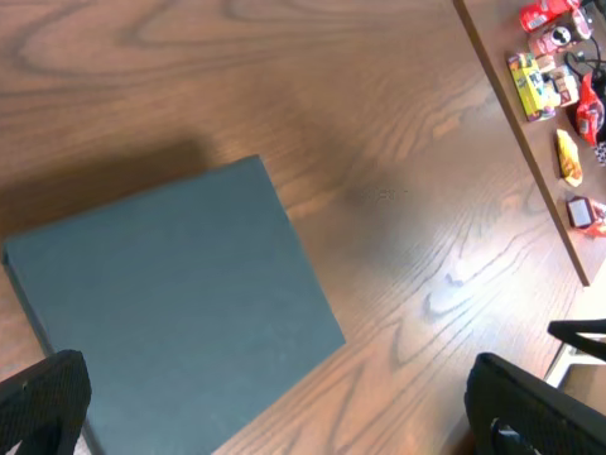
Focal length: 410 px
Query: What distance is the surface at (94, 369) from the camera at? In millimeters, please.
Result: I'd say 240 mm.
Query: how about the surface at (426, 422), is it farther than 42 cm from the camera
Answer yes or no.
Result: Yes.
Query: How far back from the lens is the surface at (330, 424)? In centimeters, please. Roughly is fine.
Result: Somewhere near 44 cm.
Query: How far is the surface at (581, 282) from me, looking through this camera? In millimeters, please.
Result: Around 898 mm.
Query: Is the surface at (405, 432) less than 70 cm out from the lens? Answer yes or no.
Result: Yes.
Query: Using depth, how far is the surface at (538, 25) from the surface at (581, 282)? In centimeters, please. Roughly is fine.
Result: Estimated: 60 cm.
